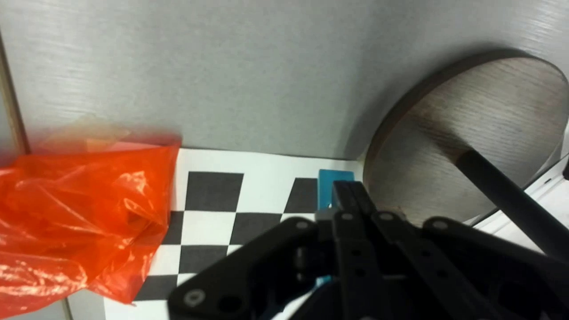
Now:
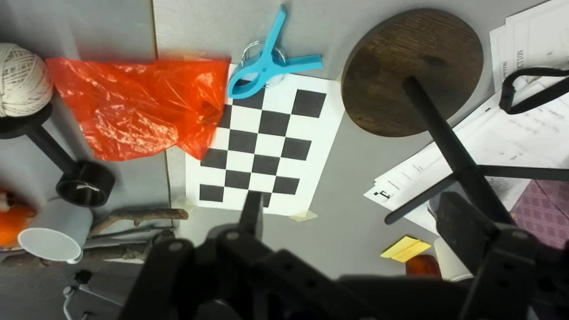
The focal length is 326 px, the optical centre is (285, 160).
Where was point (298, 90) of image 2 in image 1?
[296, 180]
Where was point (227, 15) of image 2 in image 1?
[172, 66]
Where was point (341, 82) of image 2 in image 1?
[365, 163]
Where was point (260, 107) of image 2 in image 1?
[233, 209]
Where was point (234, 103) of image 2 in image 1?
[187, 208]
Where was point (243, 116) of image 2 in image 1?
[204, 224]
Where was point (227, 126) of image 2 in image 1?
[177, 241]
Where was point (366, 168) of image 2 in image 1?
hidden
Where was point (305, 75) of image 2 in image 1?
[308, 156]
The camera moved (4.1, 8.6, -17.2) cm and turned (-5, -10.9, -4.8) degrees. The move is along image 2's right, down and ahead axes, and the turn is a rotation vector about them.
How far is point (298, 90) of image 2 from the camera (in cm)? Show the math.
In image 1: (296, 180)
Lens distortion: small
Corrected for the turn = (296, 180) rotated by (5, 10.9, 4.8) degrees = (359, 155)
Disparity in y = 155 - 90 = 65 px
Pixels from centre = 155 - 160 = -5 px
Depth = (focal length * move down - pixels from centre * move ahead) / disparity = (326 * 8.6 - (-5) * (-17.2)) / 65 = (2803.6 - 86) / 65 = 2717.6 / 65 = 41.8 cm
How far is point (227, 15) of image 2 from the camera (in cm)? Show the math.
In image 1: (172, 66)
Lens distortion: small
Corrected for the turn = (172, 66) rotated by (5, 10.9, 4.8) degrees = (245, 33)
Disparity in x = 245 - 227 = 18 px
Pixels from centre = 245 - 285 = -40 px
Depth = (focal length * move right - pixels from centre * move ahead) / disparity = (326 * 4.1 - (-40) * (-17.2)) / 18 = (1336.6 - 688) / 18 = 648.6 / 18 = 36.0 cm
